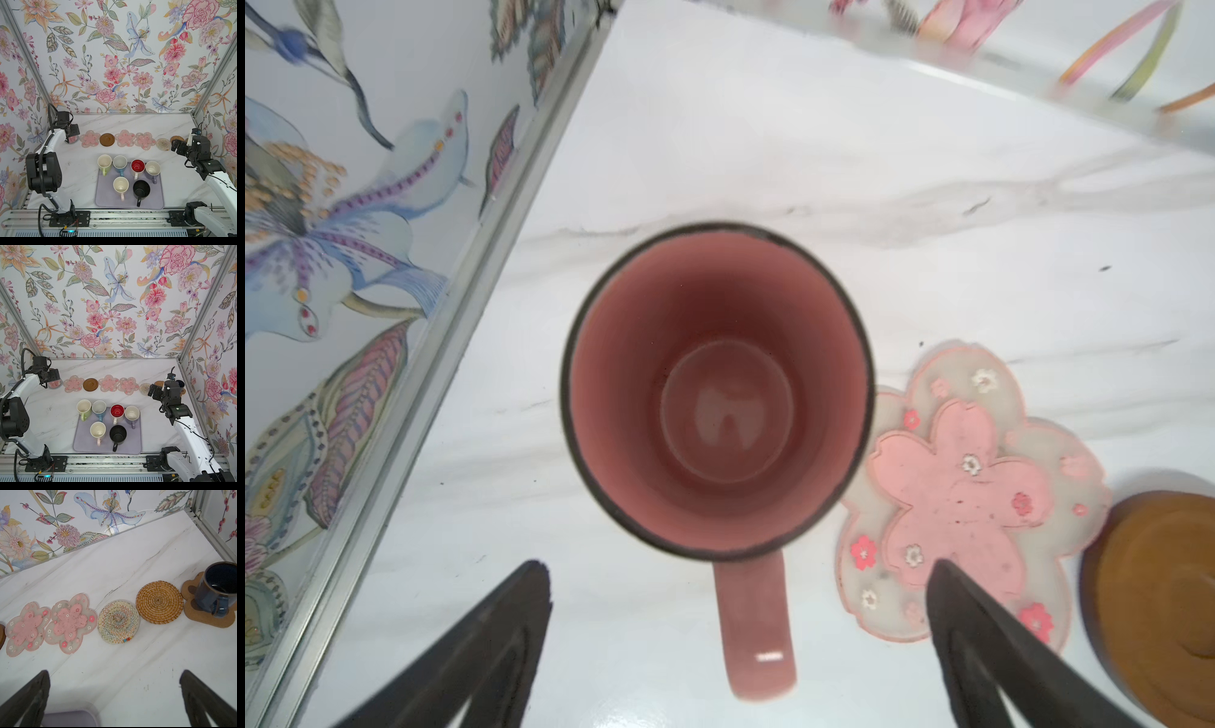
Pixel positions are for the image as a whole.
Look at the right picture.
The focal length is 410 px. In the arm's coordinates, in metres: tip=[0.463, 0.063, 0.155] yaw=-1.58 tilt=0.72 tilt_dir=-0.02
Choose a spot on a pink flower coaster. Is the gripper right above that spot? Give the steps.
Pink flower coaster: at (963, 498)
Where the gripper would land: (733, 572)
Offset right in the picture: about 0.127 m
Offset up in the picture: about 0.009 m
Picture right, in the arm's axes = (cos(yaw), sin(yaw)) = (cos(-1.58), sin(-1.58)) = (-0.009, -1.000)
Picture up, in the arm's axes = (-sin(yaw), cos(yaw)) = (1.000, -0.009)
Move = offset right * picture right + offset up * picture up = 0.127 * (-0.009, -1.000) + 0.009 * (1.000, -0.009) = (0.008, -0.127) m
New position = tip + move = (0.463, 0.063) + (0.008, -0.127) = (0.471, -0.064) m
Length of the move = sqrt(0.008^2 + (-0.127)^2) = 0.127 m
Lined up (within 0.02 m)? 0.127 >= 0.02, so no
